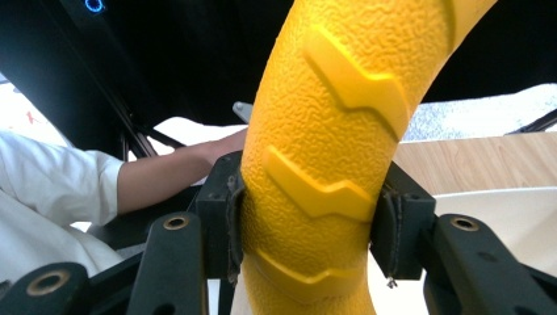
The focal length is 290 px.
### The spot at pixel (289, 137) from the spot at pixel (352, 235), distance? Give it in centimetres.
Around 3.2 centimeters.

### Tell me: the spot at pixel (528, 114) or the spot at pixel (352, 235), which is nearer the camera?
It looks like the spot at pixel (352, 235) is nearer.

### Depth reading at the spot at pixel (116, 85)? Give it in centimetres.
Approximately 128.2 centimeters.

